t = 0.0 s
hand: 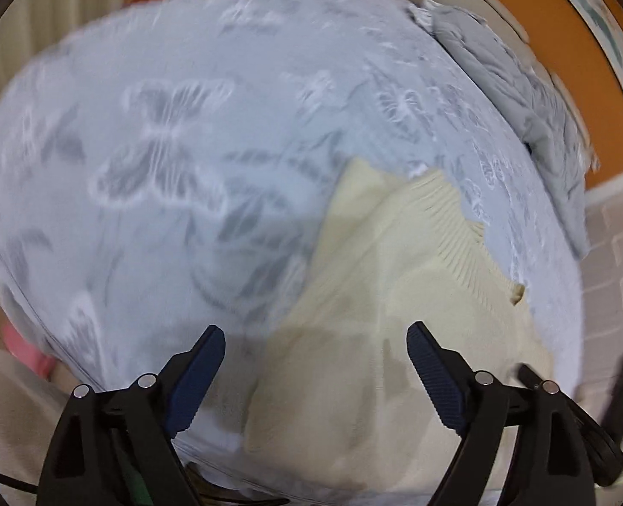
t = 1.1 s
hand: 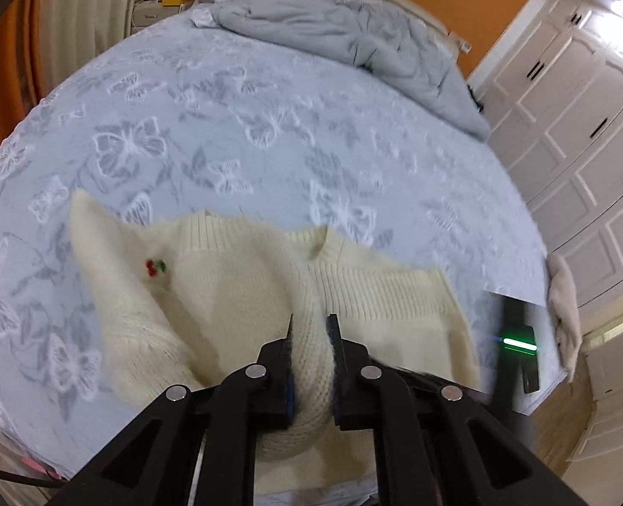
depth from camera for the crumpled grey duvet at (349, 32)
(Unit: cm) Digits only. 83.5
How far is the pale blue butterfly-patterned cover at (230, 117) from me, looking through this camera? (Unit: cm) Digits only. 40.8
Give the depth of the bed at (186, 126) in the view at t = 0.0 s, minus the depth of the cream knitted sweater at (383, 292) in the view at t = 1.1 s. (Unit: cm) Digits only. -15.0
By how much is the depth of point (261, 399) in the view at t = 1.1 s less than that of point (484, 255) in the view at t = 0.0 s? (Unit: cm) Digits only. 20.0
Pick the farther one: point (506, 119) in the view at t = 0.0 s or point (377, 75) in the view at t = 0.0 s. point (506, 119) in the view at t = 0.0 s
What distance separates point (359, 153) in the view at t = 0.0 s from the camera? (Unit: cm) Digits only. 22.9
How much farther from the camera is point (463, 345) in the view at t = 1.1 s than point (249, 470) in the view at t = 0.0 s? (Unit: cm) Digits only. 15.9
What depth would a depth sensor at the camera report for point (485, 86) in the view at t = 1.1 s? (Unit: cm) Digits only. 169.5
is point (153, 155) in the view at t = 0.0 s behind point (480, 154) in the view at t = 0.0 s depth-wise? No
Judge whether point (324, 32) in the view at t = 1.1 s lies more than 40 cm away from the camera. Yes
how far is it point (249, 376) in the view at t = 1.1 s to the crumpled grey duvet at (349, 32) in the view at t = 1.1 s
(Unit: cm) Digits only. 127.3
